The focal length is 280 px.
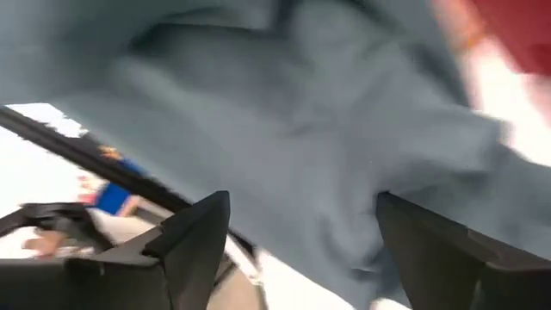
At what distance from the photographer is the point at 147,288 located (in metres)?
0.052

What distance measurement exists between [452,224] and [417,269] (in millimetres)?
17

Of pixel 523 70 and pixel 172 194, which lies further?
pixel 172 194

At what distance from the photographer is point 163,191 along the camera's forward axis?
0.571m

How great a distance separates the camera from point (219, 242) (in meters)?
0.093

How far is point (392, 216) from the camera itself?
0.309 feet

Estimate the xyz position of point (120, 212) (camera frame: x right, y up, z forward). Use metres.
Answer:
(-1.171, -0.417, 2.073)

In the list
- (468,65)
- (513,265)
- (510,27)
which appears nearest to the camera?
(513,265)

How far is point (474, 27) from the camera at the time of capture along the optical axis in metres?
0.451

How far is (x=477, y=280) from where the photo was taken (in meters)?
0.060

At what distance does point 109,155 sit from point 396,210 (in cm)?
57.0

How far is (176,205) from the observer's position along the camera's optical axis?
23.20 inches

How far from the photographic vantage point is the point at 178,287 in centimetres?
6.5

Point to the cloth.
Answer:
(301, 112)

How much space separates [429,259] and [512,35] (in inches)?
15.09

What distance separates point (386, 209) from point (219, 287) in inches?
28.16

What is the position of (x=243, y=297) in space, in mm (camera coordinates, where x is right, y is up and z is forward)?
(-76, -309, 610)

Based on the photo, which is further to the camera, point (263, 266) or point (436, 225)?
point (263, 266)
